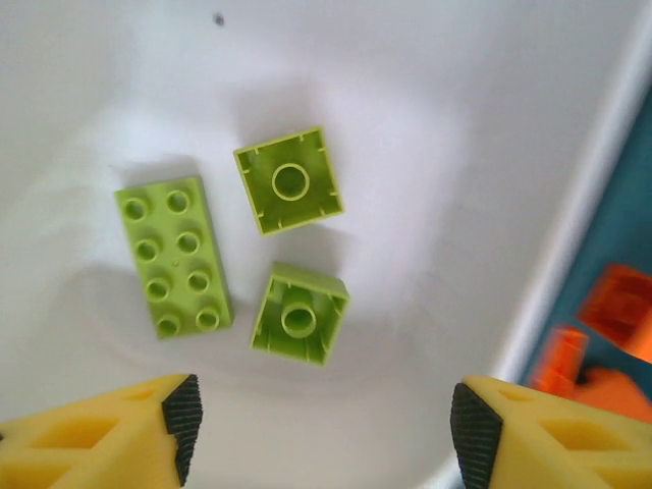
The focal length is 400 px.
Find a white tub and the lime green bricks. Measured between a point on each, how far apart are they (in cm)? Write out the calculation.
White tub: at (438, 132), depth: about 16.1 cm
Lime green bricks: at (173, 255), depth: about 15.5 cm
Offset in the image plane: about 11.5 cm
Depth offset = 16.1 - 15.5 = 0.6 cm
Straight-line distance = sqrt(offset in the image plane^2 + depth offset^2) = sqrt(11.5^2 + 0.6^2) = 11.5 cm
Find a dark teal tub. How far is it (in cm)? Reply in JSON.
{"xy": [632, 203], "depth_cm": 17.9}
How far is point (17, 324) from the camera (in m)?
0.164
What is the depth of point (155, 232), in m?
0.152
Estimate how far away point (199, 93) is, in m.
0.151
